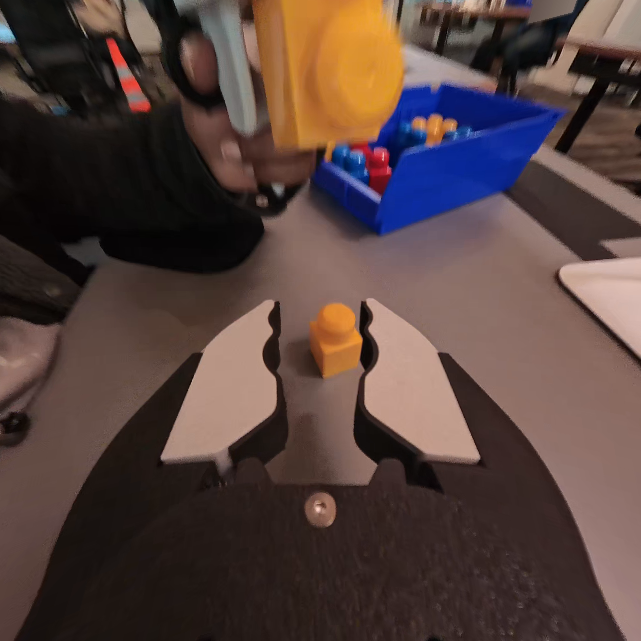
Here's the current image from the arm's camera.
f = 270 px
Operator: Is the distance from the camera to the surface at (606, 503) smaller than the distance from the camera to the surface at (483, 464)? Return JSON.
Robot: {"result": false}
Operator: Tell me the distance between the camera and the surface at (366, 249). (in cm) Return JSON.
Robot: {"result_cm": 32.6}
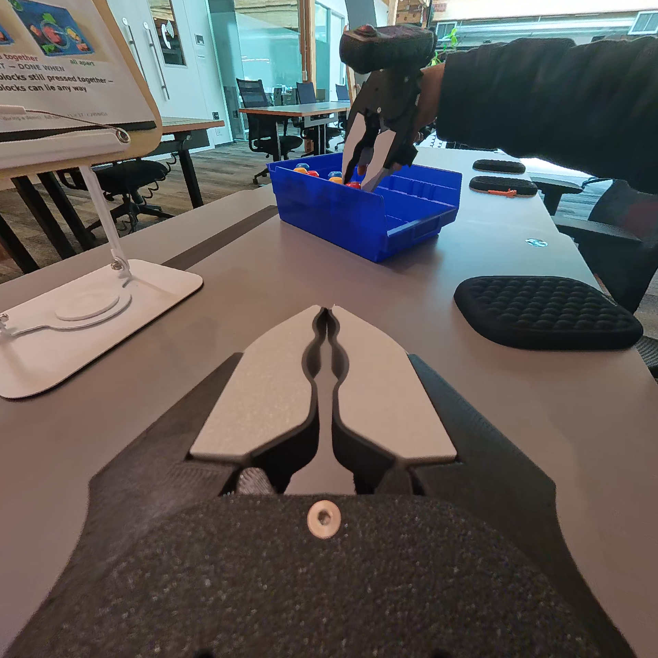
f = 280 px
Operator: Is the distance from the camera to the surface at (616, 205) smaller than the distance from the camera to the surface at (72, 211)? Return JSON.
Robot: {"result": true}
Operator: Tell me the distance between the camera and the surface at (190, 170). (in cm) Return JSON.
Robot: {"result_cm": 214.0}
